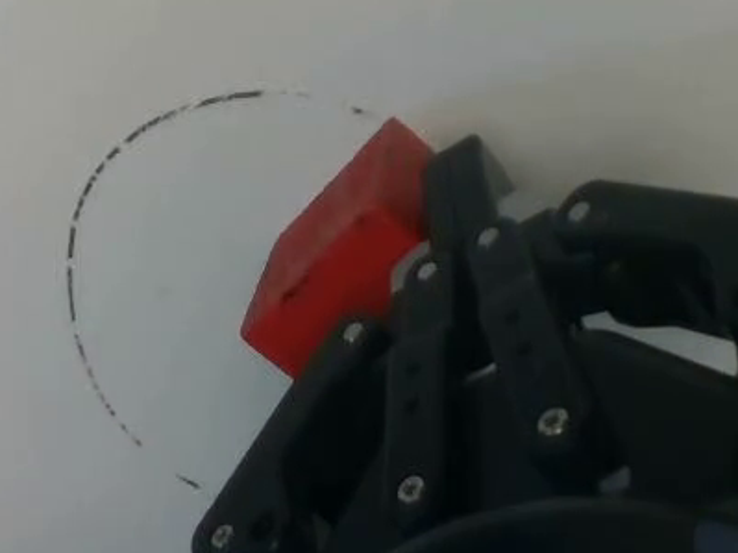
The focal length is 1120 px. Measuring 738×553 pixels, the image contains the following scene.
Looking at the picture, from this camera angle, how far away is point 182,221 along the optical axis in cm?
30.0

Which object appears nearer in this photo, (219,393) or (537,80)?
(537,80)

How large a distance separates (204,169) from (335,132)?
37mm

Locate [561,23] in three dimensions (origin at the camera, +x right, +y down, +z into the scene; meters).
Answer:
(0.043, -0.057, 0.260)

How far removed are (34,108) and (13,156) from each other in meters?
0.016

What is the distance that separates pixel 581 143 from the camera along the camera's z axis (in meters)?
0.274

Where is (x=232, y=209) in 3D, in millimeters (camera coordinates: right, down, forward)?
(-36, -17, 296)

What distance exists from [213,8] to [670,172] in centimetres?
11.5

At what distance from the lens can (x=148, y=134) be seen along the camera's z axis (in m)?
0.289

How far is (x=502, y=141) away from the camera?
0.276 metres

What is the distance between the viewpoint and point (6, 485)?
358 mm

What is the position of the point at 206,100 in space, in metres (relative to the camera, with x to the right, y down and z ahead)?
(-0.040, -0.043, 0.282)

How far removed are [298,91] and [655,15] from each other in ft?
0.275

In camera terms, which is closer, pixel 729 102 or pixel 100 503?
pixel 729 102

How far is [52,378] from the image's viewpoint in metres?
0.333

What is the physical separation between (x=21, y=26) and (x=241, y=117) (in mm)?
57

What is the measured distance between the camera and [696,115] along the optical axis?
0.267 metres

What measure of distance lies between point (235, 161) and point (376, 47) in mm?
48

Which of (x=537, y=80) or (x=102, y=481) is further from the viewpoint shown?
(x=102, y=481)

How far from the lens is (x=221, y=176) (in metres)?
0.292

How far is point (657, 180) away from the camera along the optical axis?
0.276 m
